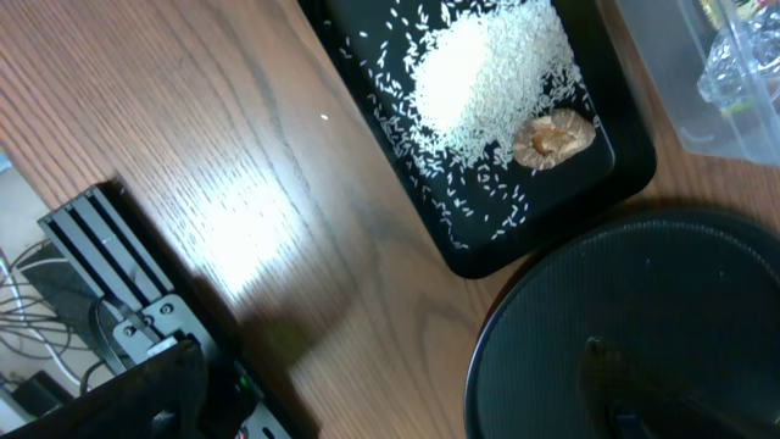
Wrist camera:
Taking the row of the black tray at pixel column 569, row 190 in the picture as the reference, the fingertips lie below it.
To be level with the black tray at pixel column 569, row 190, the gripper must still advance 25.5 centimetres.
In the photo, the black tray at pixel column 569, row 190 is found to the right of the gripper.
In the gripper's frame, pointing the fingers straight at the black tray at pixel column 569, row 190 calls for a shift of 15.7 centimetres to the right and 5.9 centimetres down.
